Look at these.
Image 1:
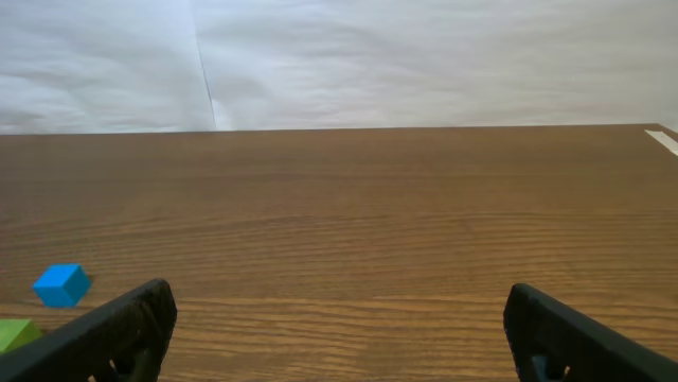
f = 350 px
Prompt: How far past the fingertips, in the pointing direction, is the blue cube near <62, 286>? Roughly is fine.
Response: About 15 centimeters along the axis.

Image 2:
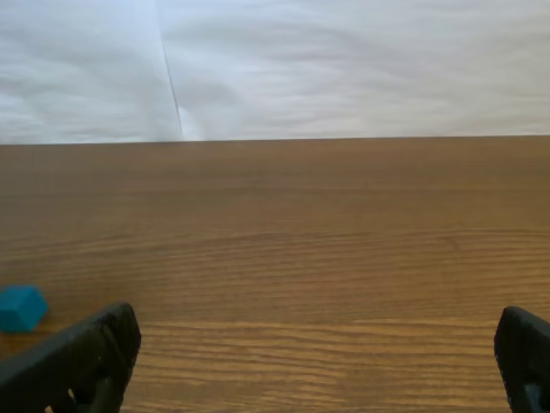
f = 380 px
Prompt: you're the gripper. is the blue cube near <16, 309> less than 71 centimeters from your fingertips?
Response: Yes.

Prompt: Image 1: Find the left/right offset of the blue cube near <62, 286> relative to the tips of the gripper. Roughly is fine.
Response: Something like 24 centimeters to the left.

